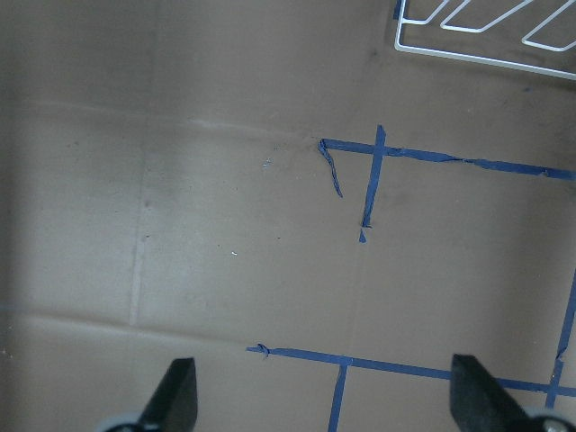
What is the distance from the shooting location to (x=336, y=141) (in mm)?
452

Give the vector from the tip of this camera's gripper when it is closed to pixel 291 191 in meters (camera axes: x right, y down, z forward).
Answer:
(-0.010, -0.085, 0.299)

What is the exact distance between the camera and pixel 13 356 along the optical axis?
0.493 m

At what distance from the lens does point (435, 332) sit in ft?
1.550

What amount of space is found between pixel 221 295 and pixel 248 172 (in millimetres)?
143

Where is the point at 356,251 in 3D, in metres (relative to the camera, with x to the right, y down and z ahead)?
(0.074, 0.039, 0.465)

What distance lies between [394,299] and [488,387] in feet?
1.170

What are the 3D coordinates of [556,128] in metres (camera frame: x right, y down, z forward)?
(0.283, -0.093, 0.442)

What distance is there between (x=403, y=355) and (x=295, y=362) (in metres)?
0.123

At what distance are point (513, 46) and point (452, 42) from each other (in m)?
0.063

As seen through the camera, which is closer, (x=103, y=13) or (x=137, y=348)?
(x=103, y=13)

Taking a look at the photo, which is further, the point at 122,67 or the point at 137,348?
the point at 137,348

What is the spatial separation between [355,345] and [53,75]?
1.471 feet

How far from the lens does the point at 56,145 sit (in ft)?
1.516

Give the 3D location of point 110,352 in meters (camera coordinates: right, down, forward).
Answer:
(-0.210, 0.159, 0.488)

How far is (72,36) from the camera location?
0.448 m

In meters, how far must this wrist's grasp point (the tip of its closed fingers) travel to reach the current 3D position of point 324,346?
0.333

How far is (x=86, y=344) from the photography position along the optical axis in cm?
48.8

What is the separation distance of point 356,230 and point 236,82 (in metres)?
0.207

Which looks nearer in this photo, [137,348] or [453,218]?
[453,218]

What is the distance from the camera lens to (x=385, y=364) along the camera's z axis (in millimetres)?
478

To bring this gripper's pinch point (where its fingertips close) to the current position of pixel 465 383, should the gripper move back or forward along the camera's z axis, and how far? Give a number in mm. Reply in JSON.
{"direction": "back", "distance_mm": 28}

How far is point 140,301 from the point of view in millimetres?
480

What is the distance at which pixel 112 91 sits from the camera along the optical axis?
17.84 inches

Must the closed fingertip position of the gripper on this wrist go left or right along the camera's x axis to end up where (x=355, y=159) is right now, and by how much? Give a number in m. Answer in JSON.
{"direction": "right", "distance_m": 0.059}
